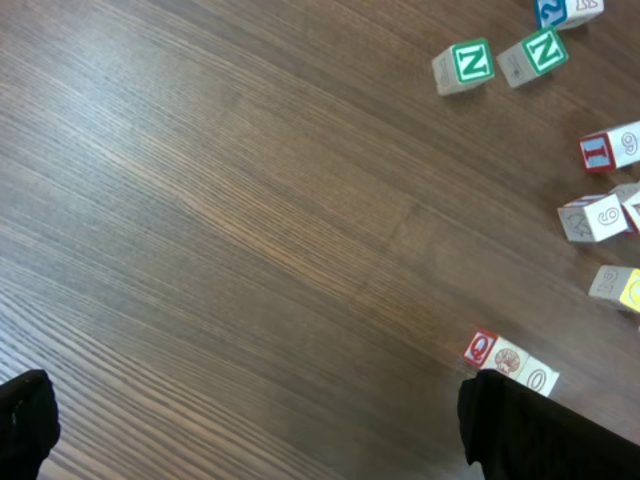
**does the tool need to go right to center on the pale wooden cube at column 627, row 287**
Yes

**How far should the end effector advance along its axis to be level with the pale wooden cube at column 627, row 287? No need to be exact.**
Roughly 22 cm.

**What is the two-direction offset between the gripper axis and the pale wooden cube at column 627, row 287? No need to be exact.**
Right: 29 cm and down: 11 cm.

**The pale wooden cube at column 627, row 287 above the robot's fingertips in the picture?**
Yes.

